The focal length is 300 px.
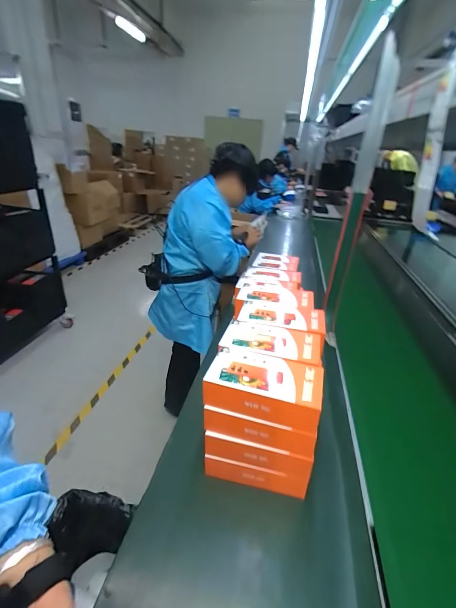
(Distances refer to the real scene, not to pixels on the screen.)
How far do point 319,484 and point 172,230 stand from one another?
3.061 ft

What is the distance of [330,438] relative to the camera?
2.112 feet

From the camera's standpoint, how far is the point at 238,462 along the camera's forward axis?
538mm

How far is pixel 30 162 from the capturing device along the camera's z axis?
163.6 cm

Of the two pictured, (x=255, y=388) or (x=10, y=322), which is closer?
(x=255, y=388)

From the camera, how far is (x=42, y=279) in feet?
6.21

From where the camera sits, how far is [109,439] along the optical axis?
1.69 m

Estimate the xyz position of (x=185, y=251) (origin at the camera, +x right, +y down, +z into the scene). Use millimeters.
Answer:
(-161, -198, 1133)

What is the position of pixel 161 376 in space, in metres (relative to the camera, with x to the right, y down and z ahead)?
(-0.438, 0.478, 1.963)

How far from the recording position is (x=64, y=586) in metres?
0.25

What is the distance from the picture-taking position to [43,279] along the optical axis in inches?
74.55

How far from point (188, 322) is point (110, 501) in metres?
0.70

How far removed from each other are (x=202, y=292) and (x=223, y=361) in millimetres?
742

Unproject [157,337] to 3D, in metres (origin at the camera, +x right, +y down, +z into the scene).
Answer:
(-0.514, 0.248, 2.179)

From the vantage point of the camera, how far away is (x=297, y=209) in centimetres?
269.8

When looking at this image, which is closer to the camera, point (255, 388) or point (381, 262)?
point (255, 388)

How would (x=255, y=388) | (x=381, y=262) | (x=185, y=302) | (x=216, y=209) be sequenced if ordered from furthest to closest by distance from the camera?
(x=381, y=262), (x=185, y=302), (x=216, y=209), (x=255, y=388)

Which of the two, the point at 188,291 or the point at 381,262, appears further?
the point at 381,262

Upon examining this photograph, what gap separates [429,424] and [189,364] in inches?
37.43

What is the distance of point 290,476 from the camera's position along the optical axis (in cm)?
51.7

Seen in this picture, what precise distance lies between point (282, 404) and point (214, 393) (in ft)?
0.36

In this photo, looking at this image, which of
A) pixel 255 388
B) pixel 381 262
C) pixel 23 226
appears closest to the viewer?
pixel 255 388

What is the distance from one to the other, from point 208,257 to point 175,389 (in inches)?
27.06
